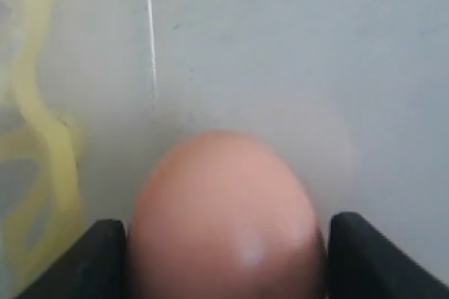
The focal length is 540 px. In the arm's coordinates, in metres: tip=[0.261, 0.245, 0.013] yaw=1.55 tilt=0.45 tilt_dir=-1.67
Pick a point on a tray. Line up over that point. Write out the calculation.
Tray: at (50, 161)
Spot straight below the gripper: (226, 257)
Error right in the picture: about -0.046 m
Error up in the picture: about 0.014 m
Picture right, in the arm's axes = (cos(yaw), sin(yaw)) = (cos(1.55), sin(1.55)) = (0.021, 1.000)
Picture up, in the arm's axes = (-sin(yaw), cos(yaw)) = (-1.000, 0.021)
Move = error right * picture right + error up * picture up = -0.046 * (0.021, 1.000) + 0.014 * (-1.000, 0.021) = (-0.015, -0.046) m
Goal = tip + move = (0.261, 0.245) + (-0.015, -0.046) = (0.246, 0.199) m
Length of the move = sqrt((-0.015)^2 + (-0.046)^2) = 0.048 m
Lined up before the move (within 0.02 m)? 0.048 >= 0.02, so no
